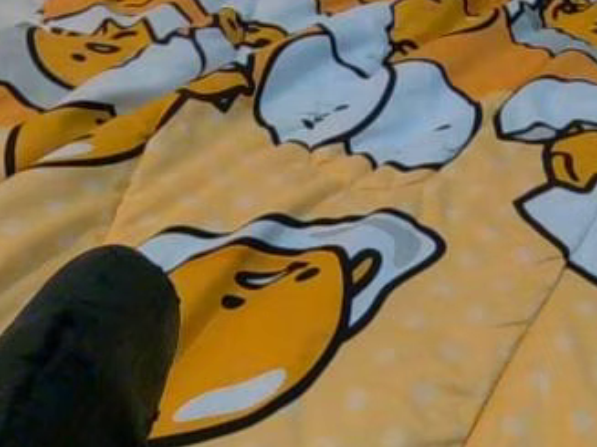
Give me the range from the camera to the point at column 543, row 139.
a. 2 inches
b. 4 inches
c. 18 inches
d. 9 inches
c
distance camera the point at column 596, row 90
a. 41 inches
b. 20 inches
b
How far is the point at column 382, row 376 from me, looking through this camera?
a. 9 inches
b. 13 inches
b
In this picture, how far from the camera is the point at column 327, row 314?
a. 24 inches
b. 14 inches
b
The point at column 260, row 420: less than 6 inches from camera?
a. No
b. Yes
a
Camera-to-point at column 448, row 238 range?
a. 9 inches
b. 27 inches
c. 16 inches
c
